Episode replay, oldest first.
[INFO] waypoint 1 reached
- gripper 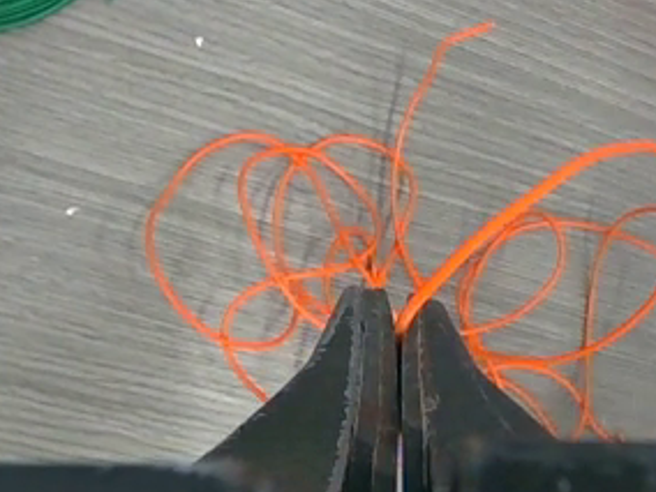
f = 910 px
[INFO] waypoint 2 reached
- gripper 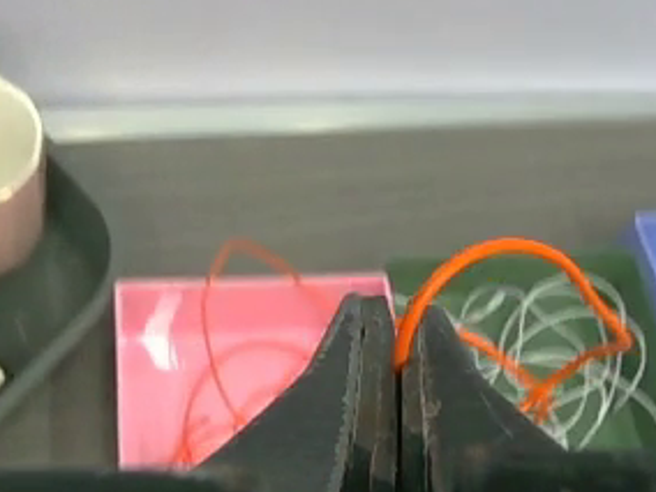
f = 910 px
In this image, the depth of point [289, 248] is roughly 601 millimetres.
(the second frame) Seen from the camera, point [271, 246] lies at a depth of 598 millimetres.
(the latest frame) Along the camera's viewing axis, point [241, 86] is 657 millimetres out.
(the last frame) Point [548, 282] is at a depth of 606 millimetres.
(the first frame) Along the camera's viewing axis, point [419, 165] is 337 millimetres out.
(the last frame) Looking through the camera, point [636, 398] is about 585 millimetres away.
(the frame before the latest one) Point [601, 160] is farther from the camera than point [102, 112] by 53 millimetres.
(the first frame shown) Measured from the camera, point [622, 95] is 366 millimetres away.
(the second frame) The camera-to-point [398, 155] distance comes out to 657 millimetres.
